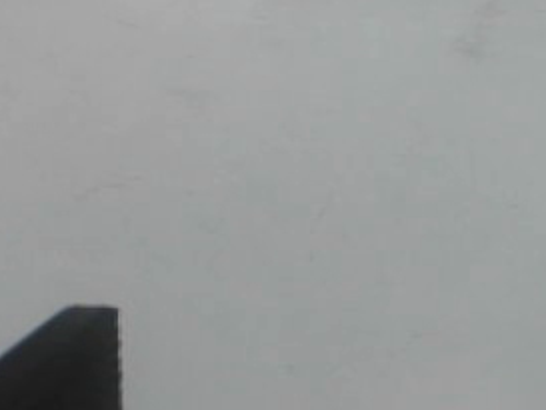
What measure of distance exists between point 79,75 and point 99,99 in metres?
0.021

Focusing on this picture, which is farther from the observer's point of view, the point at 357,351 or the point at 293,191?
the point at 293,191

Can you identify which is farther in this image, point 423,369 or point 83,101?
point 83,101

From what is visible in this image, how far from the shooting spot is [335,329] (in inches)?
16.03

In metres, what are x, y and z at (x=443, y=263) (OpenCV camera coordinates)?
(0.071, 0.025, 0.419)

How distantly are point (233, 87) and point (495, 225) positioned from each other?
15.0cm

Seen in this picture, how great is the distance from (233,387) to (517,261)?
0.416ft

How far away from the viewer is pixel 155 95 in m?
0.497

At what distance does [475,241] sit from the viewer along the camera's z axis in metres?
0.424

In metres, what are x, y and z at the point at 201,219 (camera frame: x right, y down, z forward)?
(-0.031, 0.006, 0.448)

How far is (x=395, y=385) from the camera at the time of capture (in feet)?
1.276

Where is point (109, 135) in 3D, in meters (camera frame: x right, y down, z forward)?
(-0.076, -0.033, 0.484)

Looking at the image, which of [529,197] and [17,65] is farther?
[17,65]

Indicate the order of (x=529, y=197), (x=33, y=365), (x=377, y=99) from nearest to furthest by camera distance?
1. (x=33, y=365)
2. (x=529, y=197)
3. (x=377, y=99)

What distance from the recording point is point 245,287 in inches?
16.71

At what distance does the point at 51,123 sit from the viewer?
492 mm

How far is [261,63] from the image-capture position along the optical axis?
1.651 feet

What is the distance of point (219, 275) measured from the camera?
42.9 cm

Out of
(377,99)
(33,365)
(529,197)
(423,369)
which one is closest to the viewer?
(33,365)

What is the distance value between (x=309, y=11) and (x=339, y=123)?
8.2 centimetres

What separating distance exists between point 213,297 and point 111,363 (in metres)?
0.301

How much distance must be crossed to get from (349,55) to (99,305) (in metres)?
0.175

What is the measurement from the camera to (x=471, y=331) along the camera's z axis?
0.399m
